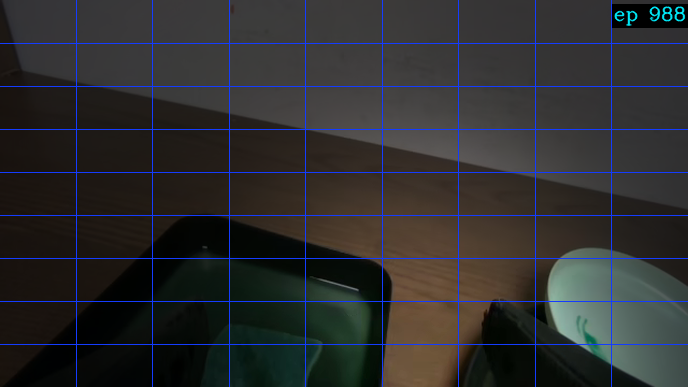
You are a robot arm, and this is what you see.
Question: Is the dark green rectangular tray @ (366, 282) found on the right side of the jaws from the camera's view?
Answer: Yes

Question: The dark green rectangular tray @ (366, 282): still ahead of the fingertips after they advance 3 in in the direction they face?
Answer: Yes

